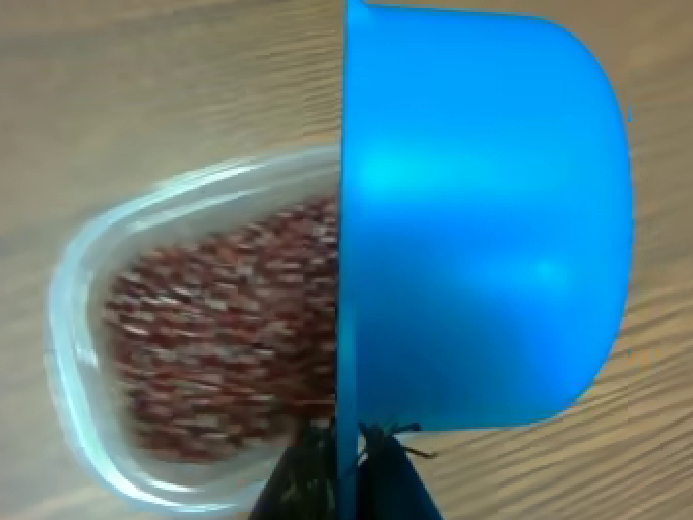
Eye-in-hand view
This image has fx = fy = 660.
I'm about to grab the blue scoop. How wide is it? 4.5 centimeters
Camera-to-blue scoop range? 9.6 centimeters
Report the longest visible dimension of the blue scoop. 7.2 centimeters
